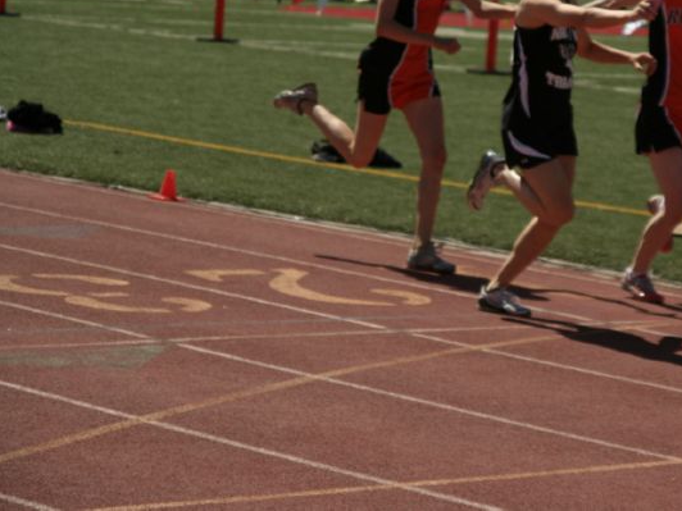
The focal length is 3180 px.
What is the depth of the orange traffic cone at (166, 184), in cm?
2136.6
